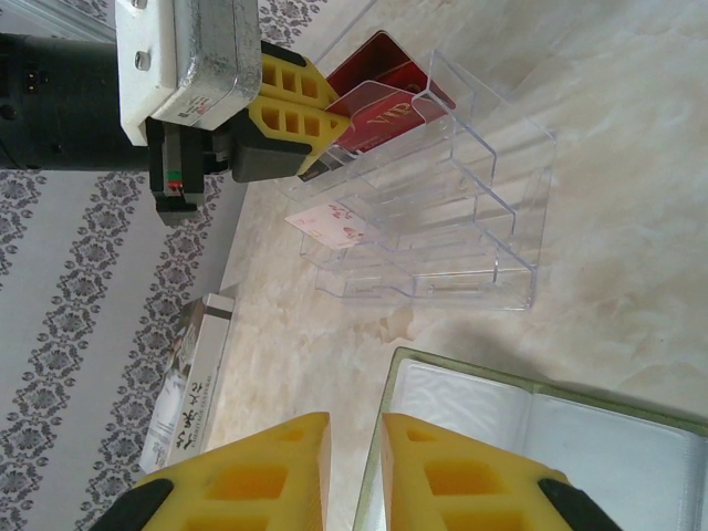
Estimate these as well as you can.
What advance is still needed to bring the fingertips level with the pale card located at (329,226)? 26 cm.
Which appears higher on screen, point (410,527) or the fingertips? The fingertips.
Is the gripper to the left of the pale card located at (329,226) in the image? No.
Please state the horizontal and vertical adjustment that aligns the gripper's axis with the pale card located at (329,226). Left: 2 cm / down: 5 cm.
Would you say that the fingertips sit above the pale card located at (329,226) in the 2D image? No.
